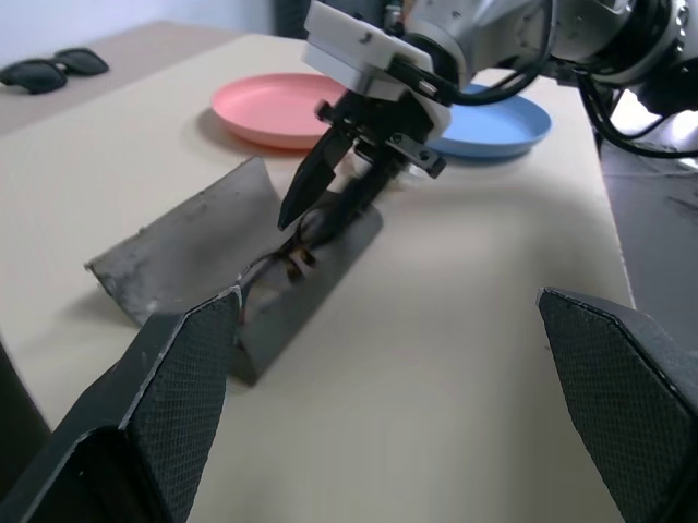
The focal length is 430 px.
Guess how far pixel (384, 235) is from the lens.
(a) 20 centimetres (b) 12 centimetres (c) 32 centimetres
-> c
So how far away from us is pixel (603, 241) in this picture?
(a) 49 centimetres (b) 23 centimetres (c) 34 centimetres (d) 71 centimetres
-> c
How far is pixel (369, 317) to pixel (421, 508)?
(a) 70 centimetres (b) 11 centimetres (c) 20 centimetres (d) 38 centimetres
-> b
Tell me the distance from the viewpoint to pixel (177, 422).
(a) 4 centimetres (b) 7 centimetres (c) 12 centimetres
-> b
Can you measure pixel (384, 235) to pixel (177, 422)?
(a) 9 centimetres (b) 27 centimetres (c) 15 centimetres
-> b
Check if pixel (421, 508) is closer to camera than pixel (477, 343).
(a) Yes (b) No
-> a
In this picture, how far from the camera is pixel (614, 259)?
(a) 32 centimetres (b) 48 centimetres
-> a
